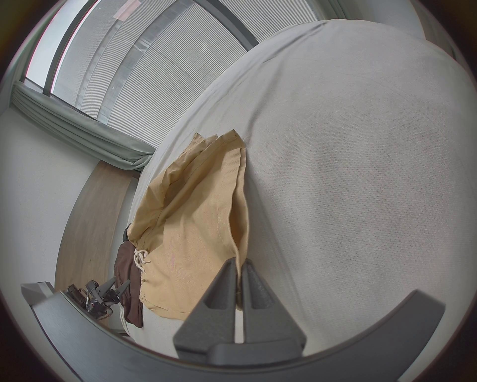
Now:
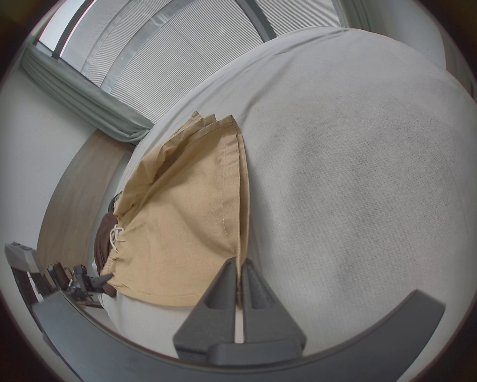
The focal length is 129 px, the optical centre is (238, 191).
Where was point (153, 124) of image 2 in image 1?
[154, 149]
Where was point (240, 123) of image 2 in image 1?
[246, 140]
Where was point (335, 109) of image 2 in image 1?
[343, 116]
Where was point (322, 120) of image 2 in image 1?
[333, 130]
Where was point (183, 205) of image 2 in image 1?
[203, 237]
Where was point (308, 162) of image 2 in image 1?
[328, 180]
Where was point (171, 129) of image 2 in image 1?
[173, 153]
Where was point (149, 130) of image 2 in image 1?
[151, 155]
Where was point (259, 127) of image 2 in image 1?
[268, 146]
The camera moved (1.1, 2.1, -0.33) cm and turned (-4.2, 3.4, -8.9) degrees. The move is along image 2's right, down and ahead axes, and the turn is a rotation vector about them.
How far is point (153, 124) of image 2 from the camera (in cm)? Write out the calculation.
Same point in image 1: (154, 149)
Lens distortion: too large to triangulate
Depth by eye ≈ 105.6 cm
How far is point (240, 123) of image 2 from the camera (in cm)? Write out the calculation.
Same point in image 1: (246, 140)
Lens distortion: too large to triangulate
Depth by eye ≈ 19.1 cm
